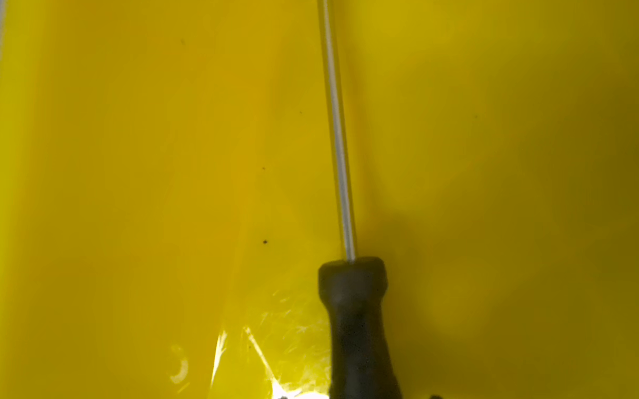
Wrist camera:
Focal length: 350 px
point (493, 247) depth estimate (inches) ... 3.9
camera range to point (525, 56) (inches) ... 3.7
point (132, 248) z-depth (inches) ... 3.4
